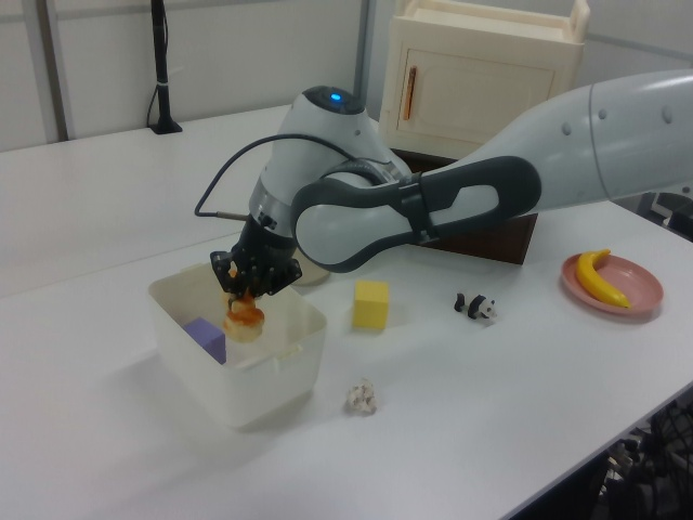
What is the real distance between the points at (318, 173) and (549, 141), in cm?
26.3
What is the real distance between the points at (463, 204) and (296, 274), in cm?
35.9
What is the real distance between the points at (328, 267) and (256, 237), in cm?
17.0
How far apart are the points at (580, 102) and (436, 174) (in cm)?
14.4
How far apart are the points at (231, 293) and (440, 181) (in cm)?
41.0
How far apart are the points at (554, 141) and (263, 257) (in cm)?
39.5
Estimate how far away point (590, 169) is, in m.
0.592
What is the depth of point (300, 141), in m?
0.728
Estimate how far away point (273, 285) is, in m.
0.925
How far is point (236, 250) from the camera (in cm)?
86.6
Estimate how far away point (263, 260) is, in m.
0.843
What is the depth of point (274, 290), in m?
0.929
